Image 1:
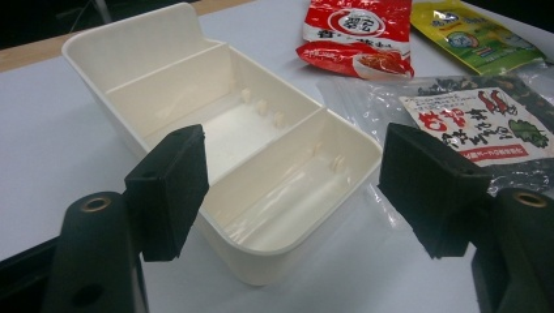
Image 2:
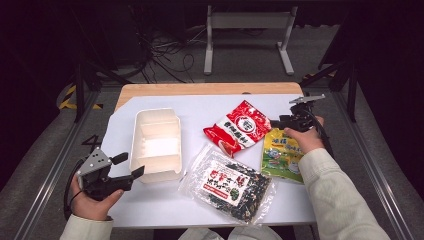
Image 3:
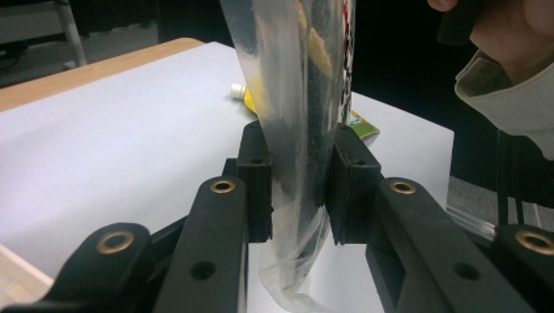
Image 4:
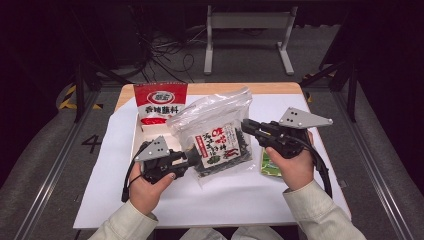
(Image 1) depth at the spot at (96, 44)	0.232 m.
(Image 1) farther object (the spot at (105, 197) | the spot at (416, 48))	The spot at (416, 48).
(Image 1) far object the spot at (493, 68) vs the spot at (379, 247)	The spot at (493, 68).
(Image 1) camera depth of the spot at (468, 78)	0.329 m.
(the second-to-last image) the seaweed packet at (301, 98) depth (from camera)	0.073 m.
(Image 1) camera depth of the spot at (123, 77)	0.261 m.
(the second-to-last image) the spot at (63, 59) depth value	1.810 m.
